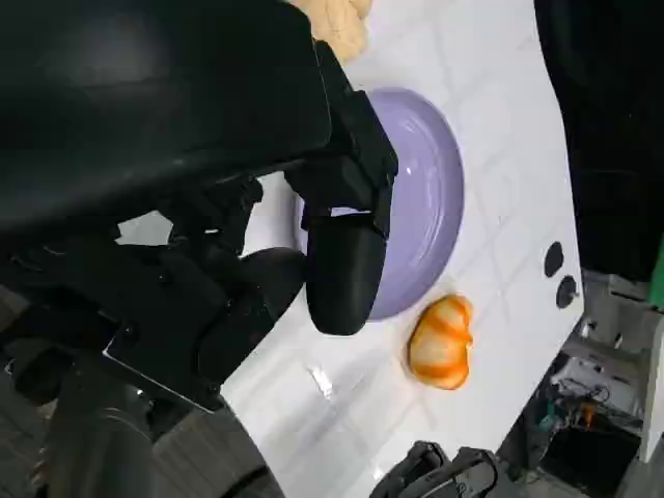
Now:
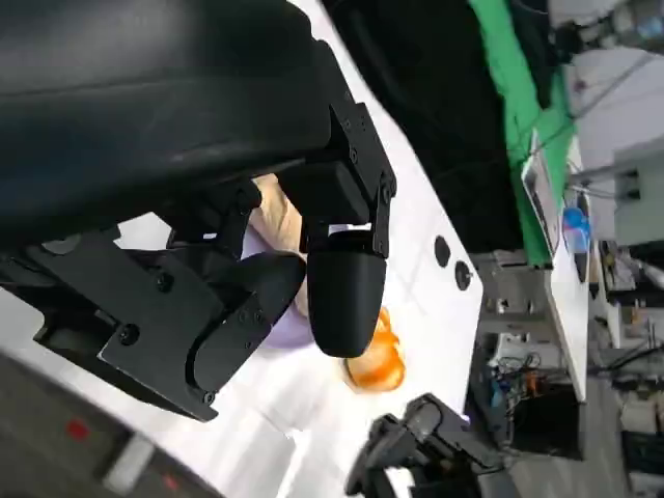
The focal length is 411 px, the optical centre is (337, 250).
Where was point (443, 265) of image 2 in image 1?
[549, 274]
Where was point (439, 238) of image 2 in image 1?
[556, 244]
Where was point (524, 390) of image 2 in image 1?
[576, 418]
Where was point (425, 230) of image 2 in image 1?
[544, 233]
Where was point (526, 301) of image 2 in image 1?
[617, 332]
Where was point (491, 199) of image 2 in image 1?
[632, 218]
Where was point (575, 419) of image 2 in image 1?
[622, 470]
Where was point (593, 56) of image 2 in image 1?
out of view
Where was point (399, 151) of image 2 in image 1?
[549, 136]
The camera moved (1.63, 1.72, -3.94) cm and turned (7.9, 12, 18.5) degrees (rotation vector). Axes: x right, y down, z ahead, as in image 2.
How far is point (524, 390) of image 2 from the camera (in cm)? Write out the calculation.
In image 1: (576, 418)
Lens distortion: small
With the camera's turn undone = (576, 418) rotated by (-7.9, -12, -18.5) degrees = (528, 396)
Shift in y = 396 − 390 = 6 px, too small to triangulate
Depth ≈ 233.6 cm
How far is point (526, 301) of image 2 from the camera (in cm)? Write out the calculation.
In image 1: (617, 332)
Lens distortion: small
With the camera's turn undone = (617, 332) rotated by (-7.9, -12, -18.5) degrees = (529, 306)
Shift in y = 306 − 301 = 5 px, too small to triangulate
Depth ≈ 295.8 cm
